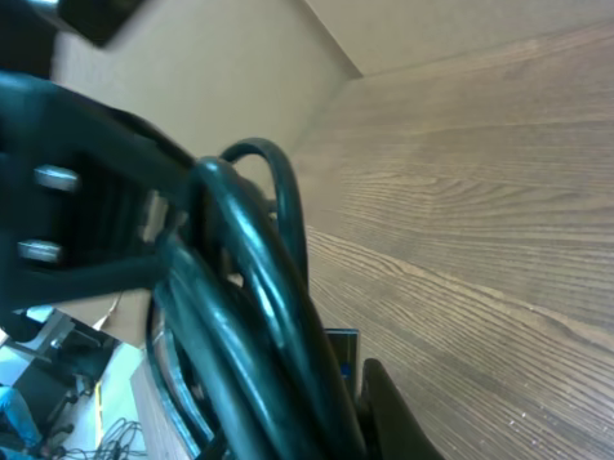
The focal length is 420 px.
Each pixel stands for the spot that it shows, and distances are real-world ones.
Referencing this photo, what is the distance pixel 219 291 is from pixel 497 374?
326 millimetres

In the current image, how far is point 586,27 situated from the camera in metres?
0.497

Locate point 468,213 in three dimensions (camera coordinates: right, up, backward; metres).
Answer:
(0.183, 0.019, -0.460)

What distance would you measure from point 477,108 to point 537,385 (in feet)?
1.273

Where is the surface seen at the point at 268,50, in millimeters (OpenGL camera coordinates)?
(-79, 380, -890)

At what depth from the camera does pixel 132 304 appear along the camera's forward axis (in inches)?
33.78

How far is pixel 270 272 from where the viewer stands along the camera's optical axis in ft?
0.246

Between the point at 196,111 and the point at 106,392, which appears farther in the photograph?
the point at 106,392

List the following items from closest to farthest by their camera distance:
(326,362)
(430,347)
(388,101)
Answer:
(326,362) < (430,347) < (388,101)

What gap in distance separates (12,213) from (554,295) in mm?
365

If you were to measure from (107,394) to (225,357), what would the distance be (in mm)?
2785

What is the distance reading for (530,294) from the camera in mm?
351

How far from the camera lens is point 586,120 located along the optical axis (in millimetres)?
414

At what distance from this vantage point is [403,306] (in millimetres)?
452

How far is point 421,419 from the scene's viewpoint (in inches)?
14.19

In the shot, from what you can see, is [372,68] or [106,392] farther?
[106,392]

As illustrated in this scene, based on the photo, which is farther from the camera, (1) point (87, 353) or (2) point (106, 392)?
(1) point (87, 353)

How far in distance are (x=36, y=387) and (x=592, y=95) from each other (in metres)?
3.063

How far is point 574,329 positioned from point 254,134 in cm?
74.1

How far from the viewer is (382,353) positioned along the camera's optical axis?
1.427 ft

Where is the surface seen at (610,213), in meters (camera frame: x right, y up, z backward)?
(0.262, 0.014, -0.340)

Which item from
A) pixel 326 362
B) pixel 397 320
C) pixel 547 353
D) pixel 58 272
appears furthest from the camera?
pixel 397 320

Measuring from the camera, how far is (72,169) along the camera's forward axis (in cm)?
12.5
